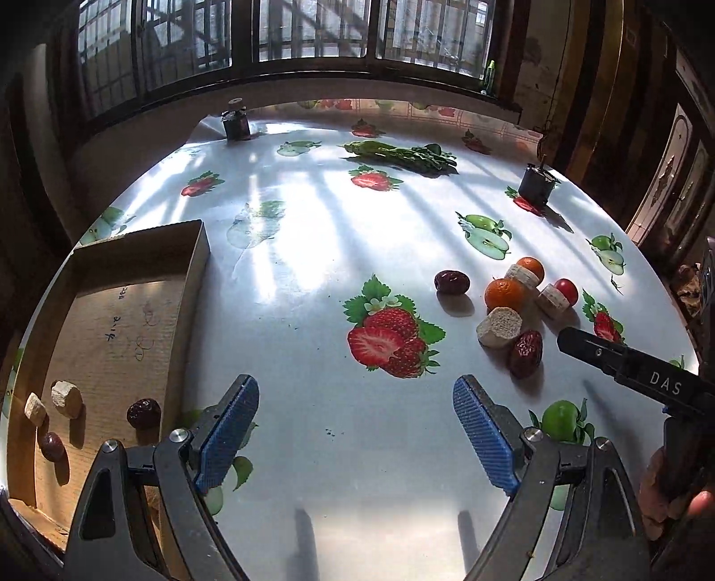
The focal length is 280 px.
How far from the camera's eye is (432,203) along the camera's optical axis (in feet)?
1.10

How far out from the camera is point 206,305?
0.693ft

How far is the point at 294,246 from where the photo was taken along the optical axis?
10.35 inches

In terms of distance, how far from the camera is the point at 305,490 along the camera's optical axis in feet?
0.43

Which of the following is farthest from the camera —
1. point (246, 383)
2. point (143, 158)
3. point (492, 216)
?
point (143, 158)

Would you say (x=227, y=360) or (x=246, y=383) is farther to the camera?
(x=227, y=360)

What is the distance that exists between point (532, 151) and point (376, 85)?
77.8cm

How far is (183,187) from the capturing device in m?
0.36

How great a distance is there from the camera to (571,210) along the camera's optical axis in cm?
39.5

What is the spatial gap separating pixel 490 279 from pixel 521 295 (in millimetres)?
48

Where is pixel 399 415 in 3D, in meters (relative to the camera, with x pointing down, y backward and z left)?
(0.074, -0.166, -0.028)

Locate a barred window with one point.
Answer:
(286, 31)

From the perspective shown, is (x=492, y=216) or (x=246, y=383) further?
(x=492, y=216)

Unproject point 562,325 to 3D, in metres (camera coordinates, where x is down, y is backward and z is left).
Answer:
(0.025, -0.221, -0.209)

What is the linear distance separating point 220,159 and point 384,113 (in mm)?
387

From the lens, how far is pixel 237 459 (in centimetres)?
13.8

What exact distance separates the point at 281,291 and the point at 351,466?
148mm

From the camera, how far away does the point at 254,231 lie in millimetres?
277
